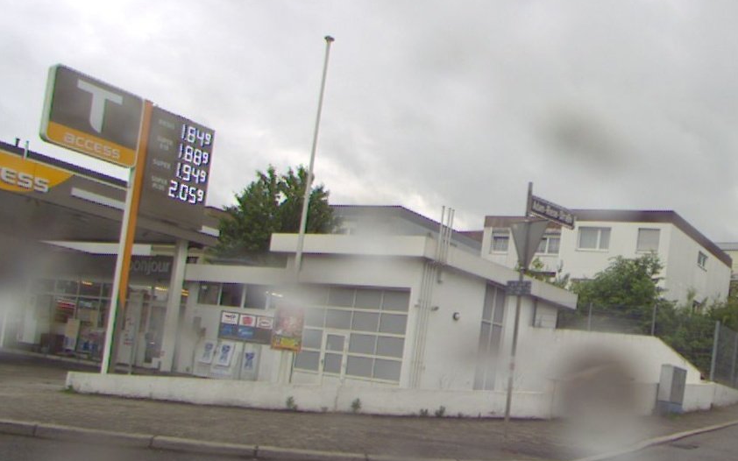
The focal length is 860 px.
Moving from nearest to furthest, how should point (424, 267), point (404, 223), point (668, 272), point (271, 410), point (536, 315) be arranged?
point (271, 410) < point (424, 267) < point (536, 315) < point (668, 272) < point (404, 223)

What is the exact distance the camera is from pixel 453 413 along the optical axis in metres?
15.4

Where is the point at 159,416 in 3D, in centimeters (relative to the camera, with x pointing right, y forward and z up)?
(-282, 1230, -248)

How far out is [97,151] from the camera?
1591 cm

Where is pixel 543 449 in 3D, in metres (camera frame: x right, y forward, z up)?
(2.55, 12.27, -3.07)

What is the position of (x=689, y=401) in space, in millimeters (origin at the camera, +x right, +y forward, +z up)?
(8159, 20938, -4132)

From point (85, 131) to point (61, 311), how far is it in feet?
70.2

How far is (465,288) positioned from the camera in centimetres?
2449

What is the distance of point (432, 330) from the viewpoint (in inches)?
919

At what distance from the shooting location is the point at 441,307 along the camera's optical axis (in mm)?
23661

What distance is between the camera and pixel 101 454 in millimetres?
9063

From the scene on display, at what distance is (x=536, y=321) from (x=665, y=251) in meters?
17.7

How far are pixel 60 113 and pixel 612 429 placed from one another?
10.7 metres

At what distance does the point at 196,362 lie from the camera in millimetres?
27436

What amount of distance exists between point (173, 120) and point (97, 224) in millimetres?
13282

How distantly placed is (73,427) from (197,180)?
7955 mm

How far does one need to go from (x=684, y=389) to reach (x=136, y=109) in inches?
514

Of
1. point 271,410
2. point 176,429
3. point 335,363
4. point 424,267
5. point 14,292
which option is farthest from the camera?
point 14,292

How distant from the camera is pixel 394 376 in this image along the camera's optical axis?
2335cm

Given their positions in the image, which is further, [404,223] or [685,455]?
[404,223]

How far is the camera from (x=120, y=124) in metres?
16.3

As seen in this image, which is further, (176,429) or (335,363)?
(335,363)

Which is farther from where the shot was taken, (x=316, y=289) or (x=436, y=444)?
(x=316, y=289)
